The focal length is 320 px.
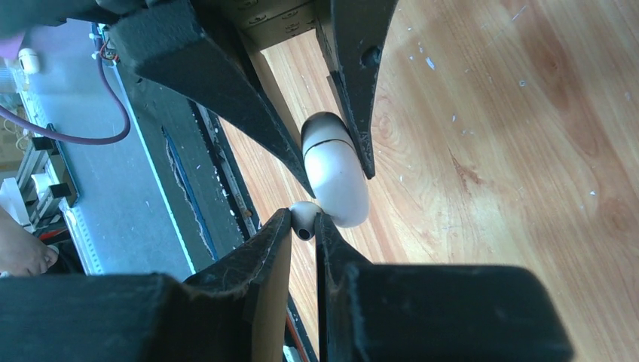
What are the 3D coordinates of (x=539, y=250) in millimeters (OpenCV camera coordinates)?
(133, 42, 190)

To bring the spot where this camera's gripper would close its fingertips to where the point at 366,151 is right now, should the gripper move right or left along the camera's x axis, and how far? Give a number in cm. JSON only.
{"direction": "right", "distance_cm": 3.0}

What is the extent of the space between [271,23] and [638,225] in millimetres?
202

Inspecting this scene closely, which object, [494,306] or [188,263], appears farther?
[188,263]

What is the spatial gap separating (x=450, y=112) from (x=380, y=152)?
2.19 inches

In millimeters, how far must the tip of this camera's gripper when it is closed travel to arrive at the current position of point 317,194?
18

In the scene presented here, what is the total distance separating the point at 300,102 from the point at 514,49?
0.514 ft

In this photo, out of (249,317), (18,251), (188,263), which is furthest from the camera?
(18,251)

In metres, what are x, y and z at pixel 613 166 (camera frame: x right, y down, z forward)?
(0.152, -0.007, 0.164)

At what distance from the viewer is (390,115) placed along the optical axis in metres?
0.229

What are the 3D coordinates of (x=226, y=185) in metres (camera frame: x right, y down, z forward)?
(-0.101, 0.008, 0.364)

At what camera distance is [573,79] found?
166 mm

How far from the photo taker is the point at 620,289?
0.563ft

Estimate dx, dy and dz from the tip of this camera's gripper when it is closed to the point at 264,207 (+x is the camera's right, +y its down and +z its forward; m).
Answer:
(-0.046, 0.010, 0.177)

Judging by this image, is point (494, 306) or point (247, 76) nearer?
point (494, 306)

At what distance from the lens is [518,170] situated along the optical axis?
189 millimetres

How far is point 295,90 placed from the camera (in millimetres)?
275

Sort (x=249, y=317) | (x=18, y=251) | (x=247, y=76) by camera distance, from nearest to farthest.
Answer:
1. (x=249, y=317)
2. (x=247, y=76)
3. (x=18, y=251)

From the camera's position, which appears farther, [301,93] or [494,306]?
[301,93]

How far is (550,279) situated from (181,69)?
22.2cm

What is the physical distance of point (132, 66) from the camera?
0.241 ft

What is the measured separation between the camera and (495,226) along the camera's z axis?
0.202m

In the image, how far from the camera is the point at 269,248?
0.315 feet

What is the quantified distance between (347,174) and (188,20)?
79 mm

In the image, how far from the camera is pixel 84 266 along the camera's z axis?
71.2 centimetres

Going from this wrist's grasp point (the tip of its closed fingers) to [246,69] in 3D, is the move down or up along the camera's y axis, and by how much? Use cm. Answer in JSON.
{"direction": "up", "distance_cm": 5.2}

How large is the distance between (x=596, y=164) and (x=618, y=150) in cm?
1.1
